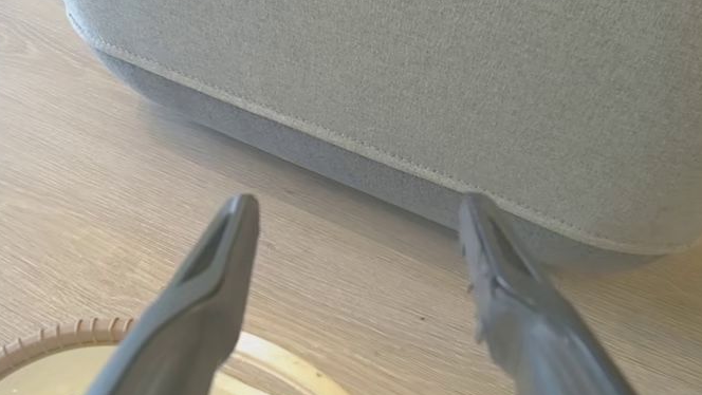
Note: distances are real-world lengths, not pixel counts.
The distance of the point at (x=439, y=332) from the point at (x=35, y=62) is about 54 cm.
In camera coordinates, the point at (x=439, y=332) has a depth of 43 cm.
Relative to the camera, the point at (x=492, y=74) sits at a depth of 30 cm.
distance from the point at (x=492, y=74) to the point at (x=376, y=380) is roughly 24 cm
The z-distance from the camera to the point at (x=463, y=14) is 28 cm.
